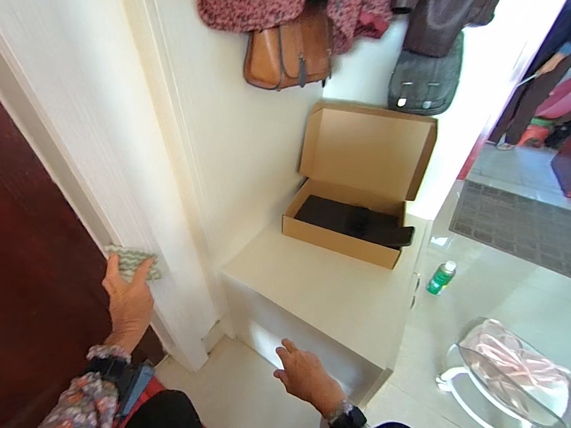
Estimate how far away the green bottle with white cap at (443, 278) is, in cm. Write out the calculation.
Edge pixels: (453, 261), (430, 293)
Real size ≈ 17.9 cm
Size in the image = √((453 − 430)² + (293 − 261)²) = 39 px
Focal length ≈ 240 px
Distance from the camera = focal length × real size ÷ size in the image = 240 × 17.9 ÷ 39 = 110.2 cm
